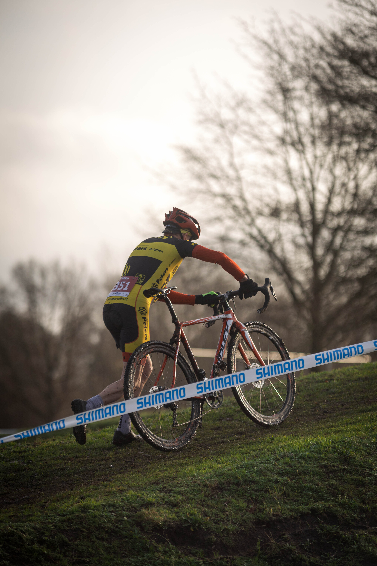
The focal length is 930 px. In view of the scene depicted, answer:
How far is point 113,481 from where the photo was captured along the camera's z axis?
23.9 ft

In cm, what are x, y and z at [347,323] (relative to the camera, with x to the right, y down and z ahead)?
(458, 118, 2677)

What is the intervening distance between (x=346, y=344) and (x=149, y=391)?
2083 cm

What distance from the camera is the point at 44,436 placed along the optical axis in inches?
578

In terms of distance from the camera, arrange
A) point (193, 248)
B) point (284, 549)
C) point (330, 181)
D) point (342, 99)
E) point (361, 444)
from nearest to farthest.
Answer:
1. point (284, 549)
2. point (361, 444)
3. point (193, 248)
4. point (342, 99)
5. point (330, 181)

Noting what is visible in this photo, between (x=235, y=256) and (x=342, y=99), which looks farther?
(x=235, y=256)

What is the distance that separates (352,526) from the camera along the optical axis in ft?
18.2

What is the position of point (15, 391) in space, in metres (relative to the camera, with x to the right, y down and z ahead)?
(-13.13, 8.21, 70.56)

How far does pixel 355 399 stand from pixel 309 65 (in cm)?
1757

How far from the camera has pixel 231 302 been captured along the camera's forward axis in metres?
12.0

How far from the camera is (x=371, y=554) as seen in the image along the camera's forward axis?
5.04 m

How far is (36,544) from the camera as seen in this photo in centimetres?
495

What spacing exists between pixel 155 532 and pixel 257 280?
2813 cm

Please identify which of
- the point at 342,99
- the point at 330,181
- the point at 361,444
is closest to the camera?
the point at 361,444

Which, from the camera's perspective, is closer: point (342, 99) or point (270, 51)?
point (342, 99)

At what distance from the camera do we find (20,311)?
73.7 m

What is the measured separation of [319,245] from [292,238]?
2041 millimetres

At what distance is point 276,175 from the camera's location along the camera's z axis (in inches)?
1297

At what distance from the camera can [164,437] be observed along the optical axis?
9.63 metres

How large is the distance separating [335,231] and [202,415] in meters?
18.0

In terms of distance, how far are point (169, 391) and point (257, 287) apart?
2110 mm

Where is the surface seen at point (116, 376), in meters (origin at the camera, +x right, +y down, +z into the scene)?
(-5.84, 7.50, 74.69)

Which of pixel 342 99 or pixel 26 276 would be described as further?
pixel 26 276
